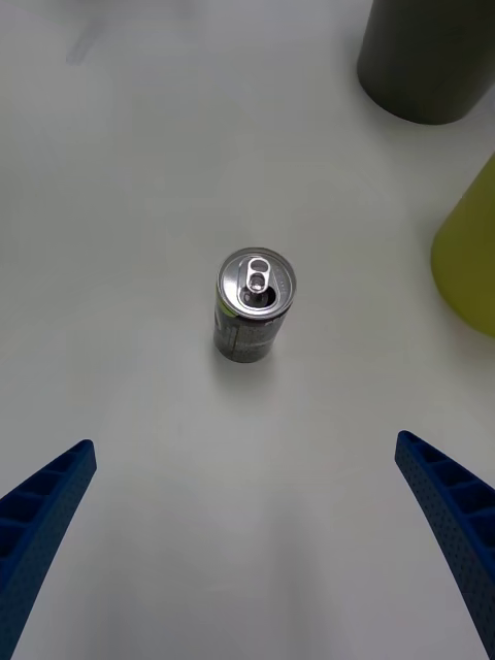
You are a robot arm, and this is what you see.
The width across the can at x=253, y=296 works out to 1.9 inches.
